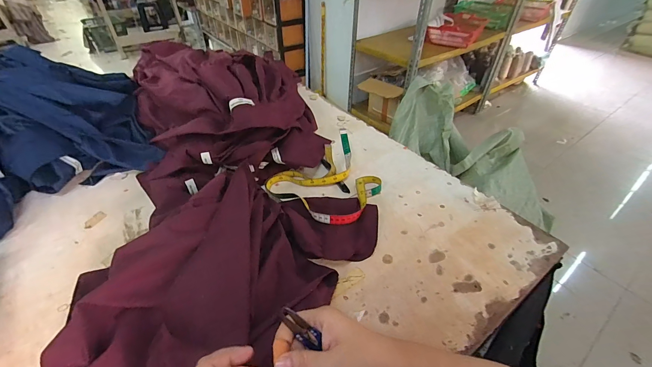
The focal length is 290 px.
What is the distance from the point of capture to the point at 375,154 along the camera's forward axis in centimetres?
69.8

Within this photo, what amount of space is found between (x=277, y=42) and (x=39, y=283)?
2.061 m

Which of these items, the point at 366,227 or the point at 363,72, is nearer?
the point at 366,227

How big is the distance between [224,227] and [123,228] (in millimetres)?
286

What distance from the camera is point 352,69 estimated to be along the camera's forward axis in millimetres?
1904

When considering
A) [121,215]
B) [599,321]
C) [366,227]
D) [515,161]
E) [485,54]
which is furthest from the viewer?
[485,54]

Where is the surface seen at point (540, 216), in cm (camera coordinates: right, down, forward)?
(68.2, 10.6, 92.6)

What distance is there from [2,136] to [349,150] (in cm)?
72.4

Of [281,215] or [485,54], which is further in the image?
[485,54]

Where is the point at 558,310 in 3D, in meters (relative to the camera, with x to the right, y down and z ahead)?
(0.917, 0.499, 1.147)

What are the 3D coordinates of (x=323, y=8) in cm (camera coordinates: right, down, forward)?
(-1.4, -115.1, 191.8)

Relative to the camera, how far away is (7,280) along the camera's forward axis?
1.557 feet

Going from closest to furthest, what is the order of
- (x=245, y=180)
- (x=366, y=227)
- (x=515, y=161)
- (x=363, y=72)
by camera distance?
(x=245, y=180)
(x=366, y=227)
(x=515, y=161)
(x=363, y=72)

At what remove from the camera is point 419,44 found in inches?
57.09

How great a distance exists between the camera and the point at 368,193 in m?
0.600

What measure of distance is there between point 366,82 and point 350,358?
1.706 m

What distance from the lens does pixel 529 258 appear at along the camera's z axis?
486 mm

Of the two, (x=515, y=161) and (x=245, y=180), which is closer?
(x=245, y=180)

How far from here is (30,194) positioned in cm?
61.7

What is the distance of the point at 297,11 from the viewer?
2.067 metres

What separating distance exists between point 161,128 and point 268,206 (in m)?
0.368

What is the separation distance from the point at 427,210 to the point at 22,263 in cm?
72.9

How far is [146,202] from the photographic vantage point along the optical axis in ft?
1.987
